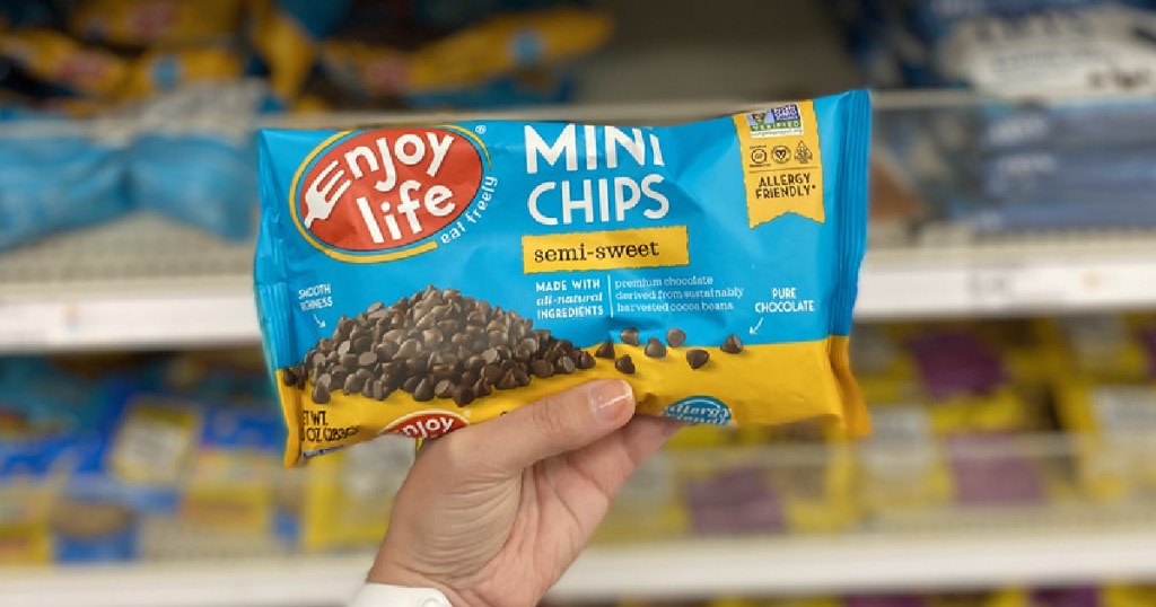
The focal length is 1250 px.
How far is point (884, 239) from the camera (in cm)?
58.1
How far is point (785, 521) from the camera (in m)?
0.657
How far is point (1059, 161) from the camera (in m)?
0.576
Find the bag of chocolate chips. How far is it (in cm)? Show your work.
Pixel: (561, 271)
Edge pixels: (255, 284), (861, 252)
Apparent size = √((861 − 255)² + (284 − 252)²) = 607 px
True size ≈ 21.5 cm
Depth = focal length × true size / apparent size = 1250 × 21.5 / 607 = 44.3 cm
